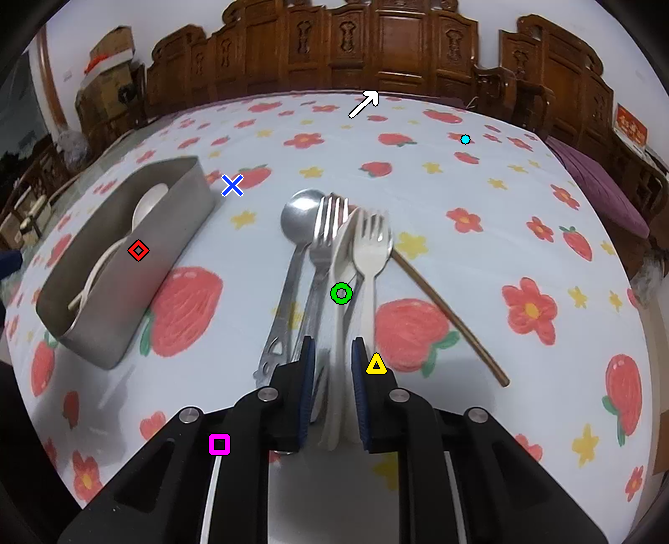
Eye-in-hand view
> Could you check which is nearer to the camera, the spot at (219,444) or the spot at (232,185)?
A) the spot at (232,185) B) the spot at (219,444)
B)
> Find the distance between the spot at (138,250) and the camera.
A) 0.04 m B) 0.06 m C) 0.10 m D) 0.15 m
D)
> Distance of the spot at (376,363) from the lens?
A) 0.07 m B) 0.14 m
B)
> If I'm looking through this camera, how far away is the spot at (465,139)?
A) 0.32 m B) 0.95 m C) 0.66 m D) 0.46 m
A)
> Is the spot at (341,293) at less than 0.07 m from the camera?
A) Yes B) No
B)
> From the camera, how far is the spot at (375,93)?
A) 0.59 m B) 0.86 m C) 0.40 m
B)
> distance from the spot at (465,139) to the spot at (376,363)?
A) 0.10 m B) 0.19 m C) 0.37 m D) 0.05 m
C)
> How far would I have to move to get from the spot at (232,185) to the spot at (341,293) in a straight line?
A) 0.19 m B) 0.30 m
A)
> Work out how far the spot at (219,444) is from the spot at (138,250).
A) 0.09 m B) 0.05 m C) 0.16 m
C)
